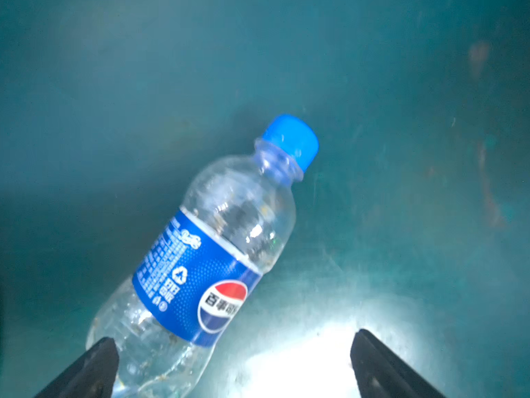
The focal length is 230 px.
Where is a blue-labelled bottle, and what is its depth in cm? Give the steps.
Location: (167, 313)
Edge pixels: (163, 230), (253, 289)
Span in the image = sqrt((253 - 163)**2 + (289 - 230)**2) = 108 px
True span ~ 5.0 cm
Distance from the camera = focal length * true span / span in the image = 230 * 5.0 / 108 = 10.6 cm
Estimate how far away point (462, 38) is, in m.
0.156
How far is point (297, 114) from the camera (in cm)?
15.8
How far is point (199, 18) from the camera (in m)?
0.164
